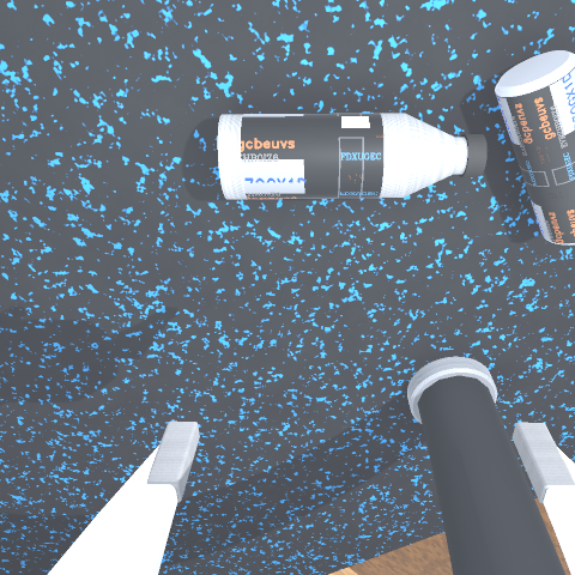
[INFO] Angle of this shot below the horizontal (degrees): 57
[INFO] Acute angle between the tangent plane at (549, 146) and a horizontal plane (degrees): 23
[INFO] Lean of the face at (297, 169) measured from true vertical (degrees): 87
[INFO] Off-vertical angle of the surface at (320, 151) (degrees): 64
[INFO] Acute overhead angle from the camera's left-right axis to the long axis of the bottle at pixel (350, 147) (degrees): 2
